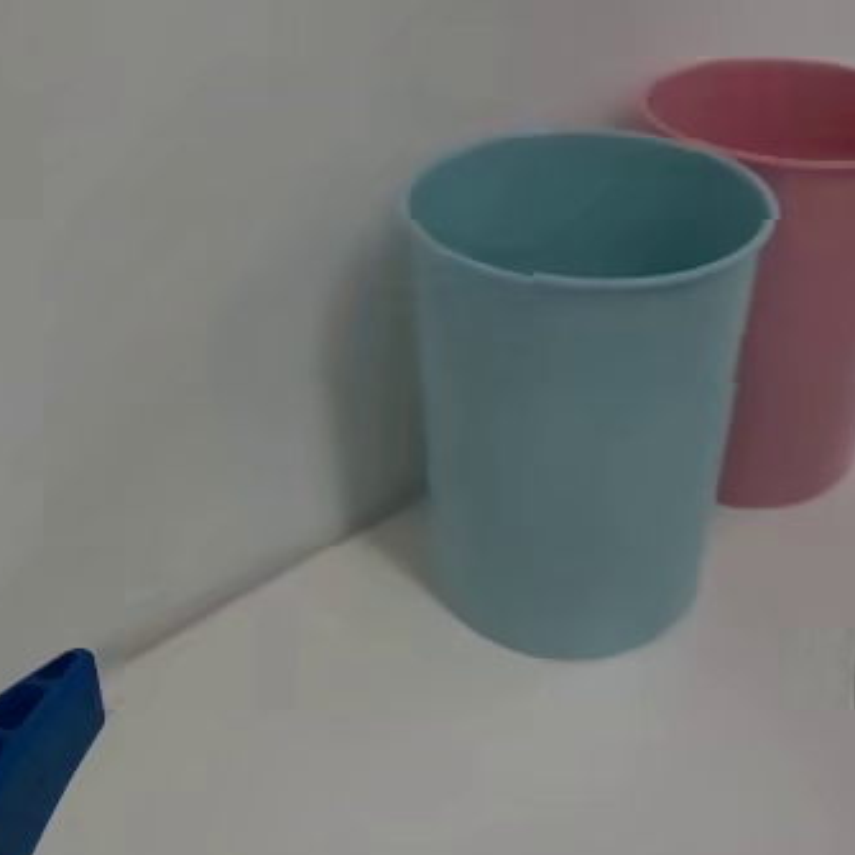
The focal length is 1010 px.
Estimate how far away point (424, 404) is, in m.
0.486
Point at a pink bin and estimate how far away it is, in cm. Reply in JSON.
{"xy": [815, 304], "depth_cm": 52.1}
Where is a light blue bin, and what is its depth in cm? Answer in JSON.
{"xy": [578, 407], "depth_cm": 41.8}
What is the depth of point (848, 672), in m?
0.491
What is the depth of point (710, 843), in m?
0.418
